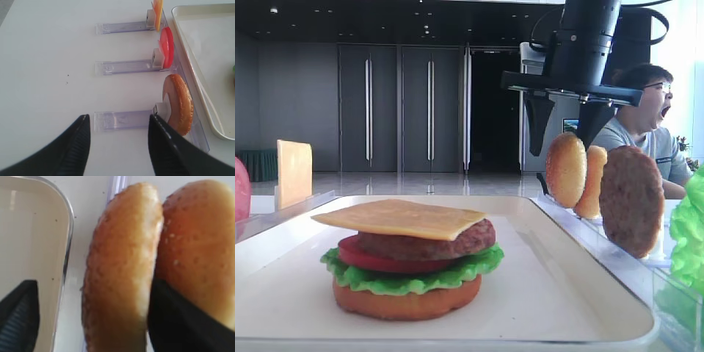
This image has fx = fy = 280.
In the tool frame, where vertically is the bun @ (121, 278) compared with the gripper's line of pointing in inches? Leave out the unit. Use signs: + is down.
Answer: -1
